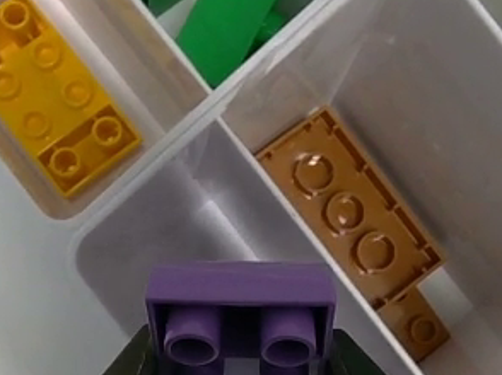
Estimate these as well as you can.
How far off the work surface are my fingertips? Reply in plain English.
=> I'd estimate 82 millimetres.
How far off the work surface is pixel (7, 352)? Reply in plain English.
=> Its height is 0 millimetres.
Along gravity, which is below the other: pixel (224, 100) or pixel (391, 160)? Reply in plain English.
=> It's pixel (391, 160).
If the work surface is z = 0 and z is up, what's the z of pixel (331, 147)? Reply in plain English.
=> Its height is 18 millimetres.
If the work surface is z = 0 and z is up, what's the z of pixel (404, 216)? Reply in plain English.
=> Its height is 23 millimetres.
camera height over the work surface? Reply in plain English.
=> The camera is at 232 millimetres.
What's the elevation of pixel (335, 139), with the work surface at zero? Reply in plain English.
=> Its height is 18 millimetres.
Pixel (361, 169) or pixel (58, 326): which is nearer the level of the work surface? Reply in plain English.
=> Pixel (58, 326) is lower.
